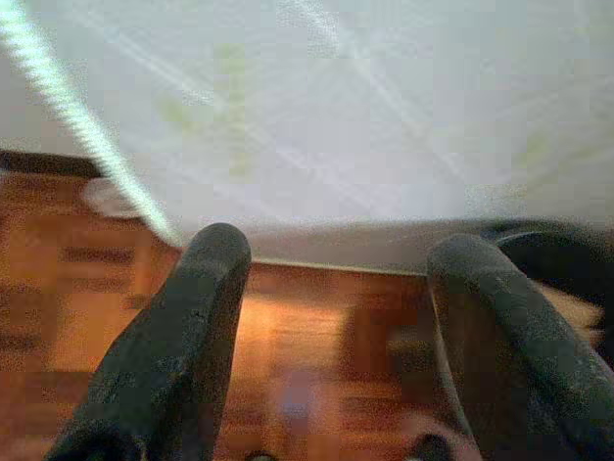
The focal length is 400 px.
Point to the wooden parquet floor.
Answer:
(82, 290)

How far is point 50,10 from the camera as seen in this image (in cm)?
21.7

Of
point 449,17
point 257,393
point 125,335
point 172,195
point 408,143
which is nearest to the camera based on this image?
point 125,335

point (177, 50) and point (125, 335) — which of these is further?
point (177, 50)

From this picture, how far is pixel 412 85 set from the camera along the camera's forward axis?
25.8 cm

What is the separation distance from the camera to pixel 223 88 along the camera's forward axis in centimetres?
27.1

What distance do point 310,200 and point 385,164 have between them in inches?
4.38

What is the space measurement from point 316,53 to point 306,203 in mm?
227

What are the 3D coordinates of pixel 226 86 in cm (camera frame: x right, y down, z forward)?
(-5.4, -9.7, 26.9)

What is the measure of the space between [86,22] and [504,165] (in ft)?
1.078

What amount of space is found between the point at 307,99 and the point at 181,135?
0.118 meters

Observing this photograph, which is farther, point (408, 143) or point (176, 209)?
point (176, 209)

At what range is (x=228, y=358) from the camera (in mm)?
81

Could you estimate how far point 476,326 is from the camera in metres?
0.076

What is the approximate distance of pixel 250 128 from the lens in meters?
0.315

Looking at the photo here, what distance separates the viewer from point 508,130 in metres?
0.299

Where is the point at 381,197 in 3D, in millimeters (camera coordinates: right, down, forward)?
(79, -35, 424)

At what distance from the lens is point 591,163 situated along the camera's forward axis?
33.7 centimetres
